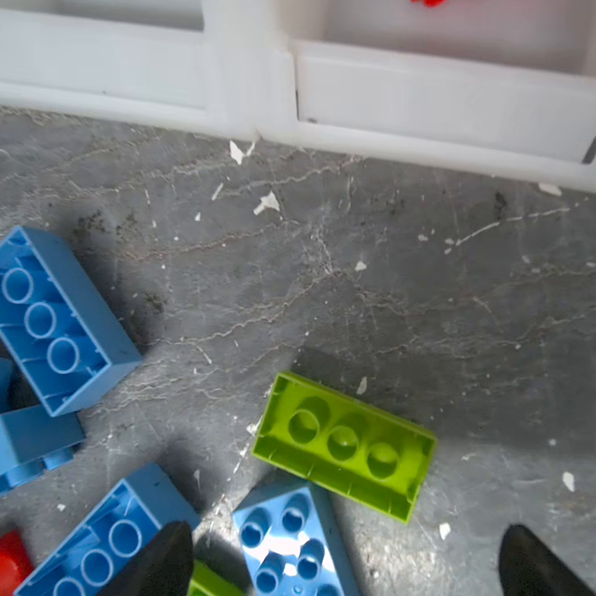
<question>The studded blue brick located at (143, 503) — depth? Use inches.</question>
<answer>The distance between the lens and the studded blue brick located at (143, 503) is 6in.</answer>
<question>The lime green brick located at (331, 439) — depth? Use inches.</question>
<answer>The distance between the lens and the lime green brick located at (331, 439) is 6in.</answer>
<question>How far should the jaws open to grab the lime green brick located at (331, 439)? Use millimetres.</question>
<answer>A gripper closing on the lime green brick located at (331, 439) needs an opening of about 33mm.</answer>
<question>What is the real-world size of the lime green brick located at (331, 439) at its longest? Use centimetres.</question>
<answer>Measured along its longest side, the lime green brick located at (331, 439) is about 6cm.</answer>
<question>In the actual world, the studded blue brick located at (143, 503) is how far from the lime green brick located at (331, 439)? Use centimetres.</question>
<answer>Taking depth into account, the studded blue brick located at (143, 503) and the lime green brick located at (331, 439) are 7cm apart.</answer>
